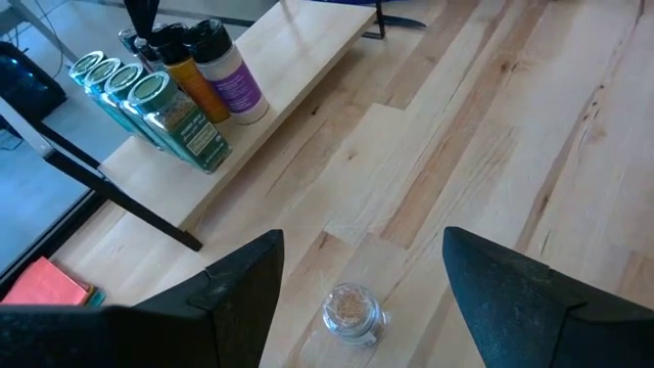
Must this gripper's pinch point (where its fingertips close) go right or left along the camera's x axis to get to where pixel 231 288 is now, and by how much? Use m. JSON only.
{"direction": "left", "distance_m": 0.030}

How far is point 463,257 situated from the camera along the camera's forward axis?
9.1cm

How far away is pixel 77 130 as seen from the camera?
232.3cm

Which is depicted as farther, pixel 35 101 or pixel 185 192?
pixel 35 101

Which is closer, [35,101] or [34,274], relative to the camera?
[34,274]

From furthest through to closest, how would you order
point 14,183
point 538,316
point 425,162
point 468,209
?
point 14,183 → point 425,162 → point 468,209 → point 538,316

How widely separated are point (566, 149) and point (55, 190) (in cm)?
253.7

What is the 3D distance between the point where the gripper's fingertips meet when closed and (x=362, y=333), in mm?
154

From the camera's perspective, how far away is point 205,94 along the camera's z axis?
36.9cm

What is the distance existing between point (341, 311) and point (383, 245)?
0.322ft

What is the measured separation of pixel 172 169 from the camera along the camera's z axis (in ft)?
1.292

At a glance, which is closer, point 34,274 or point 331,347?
point 331,347

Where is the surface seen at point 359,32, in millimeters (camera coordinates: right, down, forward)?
(41, -213, 455)

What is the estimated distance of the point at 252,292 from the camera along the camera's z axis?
0.078m

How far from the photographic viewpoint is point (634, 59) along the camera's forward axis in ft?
1.154

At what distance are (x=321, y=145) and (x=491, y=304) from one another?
34.4 cm

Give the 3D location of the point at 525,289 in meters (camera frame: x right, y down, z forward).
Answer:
(0.040, 0.021, 0.067)

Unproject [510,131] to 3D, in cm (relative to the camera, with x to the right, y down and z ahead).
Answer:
(19.0, -5.8, 34.6)

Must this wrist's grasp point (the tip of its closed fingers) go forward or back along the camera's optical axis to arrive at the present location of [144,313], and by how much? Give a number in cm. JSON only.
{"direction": "back", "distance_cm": 6.8}

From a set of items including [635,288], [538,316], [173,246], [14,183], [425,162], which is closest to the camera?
[538,316]

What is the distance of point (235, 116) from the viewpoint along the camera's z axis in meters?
0.385

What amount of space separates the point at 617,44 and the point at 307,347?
0.463 m

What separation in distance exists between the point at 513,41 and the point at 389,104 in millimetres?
179

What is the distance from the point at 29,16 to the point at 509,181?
364.8 cm

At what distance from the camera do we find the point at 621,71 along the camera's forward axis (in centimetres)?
34.8

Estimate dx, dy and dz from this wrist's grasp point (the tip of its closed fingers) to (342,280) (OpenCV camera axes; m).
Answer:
(0.002, 0.068, 0.198)

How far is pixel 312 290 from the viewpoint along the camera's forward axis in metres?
0.310
